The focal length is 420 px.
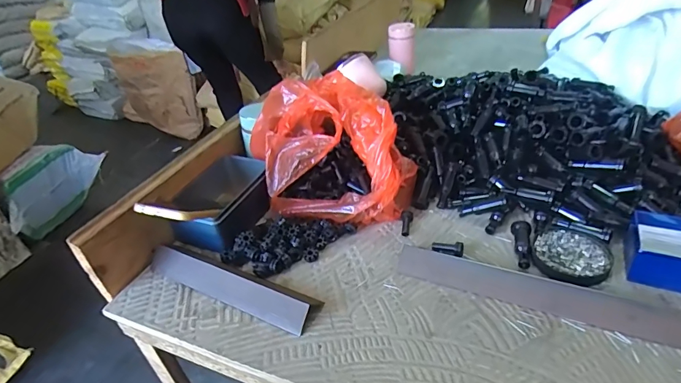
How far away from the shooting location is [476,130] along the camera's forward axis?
646 mm

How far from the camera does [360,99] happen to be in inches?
24.79

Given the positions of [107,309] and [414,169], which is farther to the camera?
[414,169]

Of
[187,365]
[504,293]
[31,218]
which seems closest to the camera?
[504,293]

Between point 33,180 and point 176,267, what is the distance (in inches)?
75.18

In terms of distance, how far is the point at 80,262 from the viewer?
47.6 cm

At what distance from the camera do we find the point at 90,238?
479 mm

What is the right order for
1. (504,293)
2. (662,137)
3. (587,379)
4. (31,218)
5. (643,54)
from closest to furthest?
(587,379)
(504,293)
(662,137)
(643,54)
(31,218)

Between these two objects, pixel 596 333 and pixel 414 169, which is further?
pixel 414 169

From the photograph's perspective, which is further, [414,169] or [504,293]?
[414,169]

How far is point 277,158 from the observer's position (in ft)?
2.015

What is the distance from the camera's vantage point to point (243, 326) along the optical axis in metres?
0.466

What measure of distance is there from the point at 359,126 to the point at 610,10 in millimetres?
561

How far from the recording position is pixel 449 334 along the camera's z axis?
432mm

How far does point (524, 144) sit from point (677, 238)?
21.0 cm

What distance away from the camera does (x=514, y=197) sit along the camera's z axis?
0.580m

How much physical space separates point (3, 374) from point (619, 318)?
1776 millimetres

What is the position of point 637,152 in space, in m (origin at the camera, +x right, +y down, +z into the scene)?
(0.417, -0.055, 0.585)

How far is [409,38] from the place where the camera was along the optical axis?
1.051m

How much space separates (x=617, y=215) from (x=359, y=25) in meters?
0.768

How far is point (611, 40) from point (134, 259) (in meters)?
0.874

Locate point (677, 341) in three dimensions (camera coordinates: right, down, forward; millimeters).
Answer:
(326, 145, 403)

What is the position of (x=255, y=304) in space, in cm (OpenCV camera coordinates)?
(-9.8, 12.9, 47.8)
